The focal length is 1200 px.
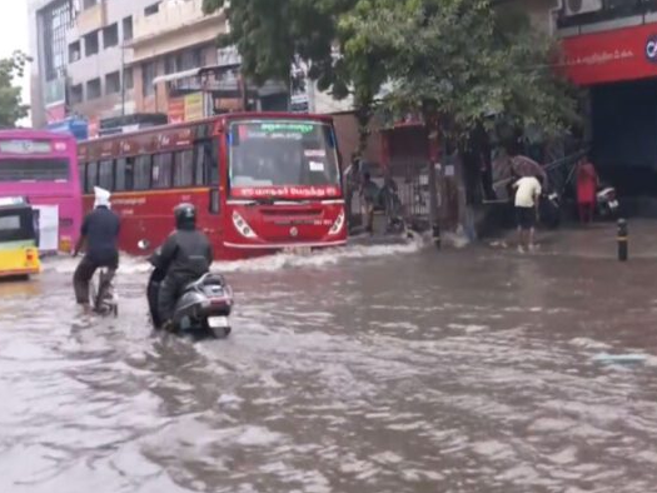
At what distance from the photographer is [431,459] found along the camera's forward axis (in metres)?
7.07

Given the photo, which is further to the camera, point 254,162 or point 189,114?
point 189,114

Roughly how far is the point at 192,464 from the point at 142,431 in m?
1.01

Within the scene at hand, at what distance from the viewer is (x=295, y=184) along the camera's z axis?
20.5m

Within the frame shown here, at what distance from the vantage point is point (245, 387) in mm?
9384

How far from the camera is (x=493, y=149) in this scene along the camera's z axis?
25.3 meters

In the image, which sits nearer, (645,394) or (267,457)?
(267,457)

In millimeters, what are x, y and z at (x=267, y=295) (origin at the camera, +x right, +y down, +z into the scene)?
(-818, 659, 15970)

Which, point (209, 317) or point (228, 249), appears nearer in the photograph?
point (209, 317)

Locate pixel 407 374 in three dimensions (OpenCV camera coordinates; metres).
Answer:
(0.64, 1.05, 9.83)

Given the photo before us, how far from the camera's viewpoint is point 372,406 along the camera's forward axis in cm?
858

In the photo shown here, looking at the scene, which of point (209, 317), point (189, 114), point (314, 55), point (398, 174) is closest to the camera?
point (209, 317)

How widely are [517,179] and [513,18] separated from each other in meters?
3.06

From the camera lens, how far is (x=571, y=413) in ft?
26.9

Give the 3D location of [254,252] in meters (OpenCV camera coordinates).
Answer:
(-1.26, 0.10, 20.35)

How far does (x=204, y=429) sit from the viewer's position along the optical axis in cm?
783

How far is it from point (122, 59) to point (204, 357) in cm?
1778

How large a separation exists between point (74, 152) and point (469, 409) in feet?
55.2

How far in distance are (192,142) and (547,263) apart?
6617 mm

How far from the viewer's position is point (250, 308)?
14.6 metres

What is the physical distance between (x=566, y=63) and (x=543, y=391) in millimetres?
14996

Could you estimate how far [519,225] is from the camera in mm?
21589

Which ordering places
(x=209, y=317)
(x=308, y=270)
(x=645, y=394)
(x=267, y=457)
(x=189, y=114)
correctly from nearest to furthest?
(x=267, y=457) < (x=645, y=394) < (x=209, y=317) < (x=308, y=270) < (x=189, y=114)
